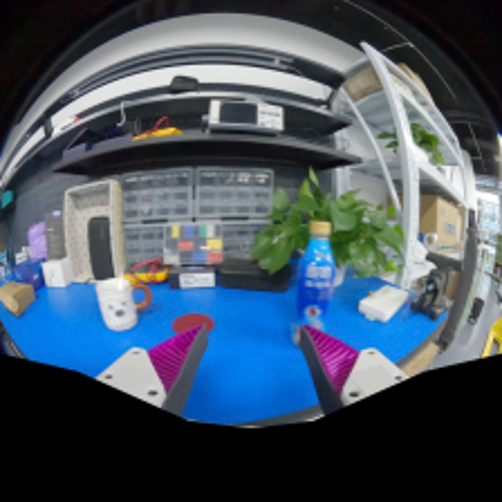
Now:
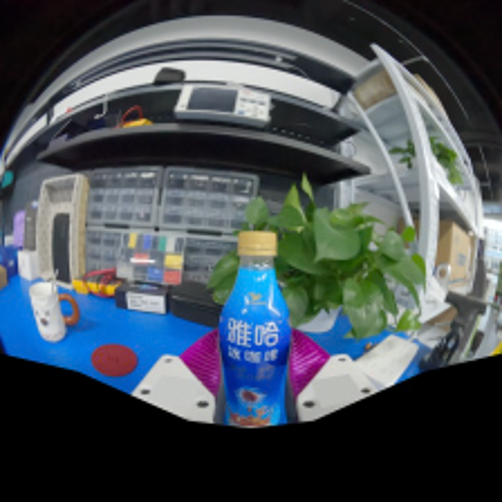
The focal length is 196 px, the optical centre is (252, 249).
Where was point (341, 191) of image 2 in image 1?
[338, 174]
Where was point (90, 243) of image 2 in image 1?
[128, 239]
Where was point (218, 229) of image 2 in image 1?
[245, 215]
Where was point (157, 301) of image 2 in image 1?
[208, 277]
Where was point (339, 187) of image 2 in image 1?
[335, 171]
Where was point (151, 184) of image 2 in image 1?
[184, 183]
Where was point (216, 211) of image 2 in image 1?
[242, 201]
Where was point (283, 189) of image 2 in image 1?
[290, 176]
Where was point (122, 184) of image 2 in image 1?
[154, 185]
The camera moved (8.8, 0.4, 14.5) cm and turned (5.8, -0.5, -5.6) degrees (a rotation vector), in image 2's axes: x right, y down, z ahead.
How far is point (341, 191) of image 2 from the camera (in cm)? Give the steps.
In image 1: (338, 174)
Lens distortion: too large to triangulate
Estimated depth ~ 76.2 cm
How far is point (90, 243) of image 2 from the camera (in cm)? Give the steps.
In image 1: (128, 239)
Lens distortion: too large to triangulate
Estimated depth ~ 47.3 cm
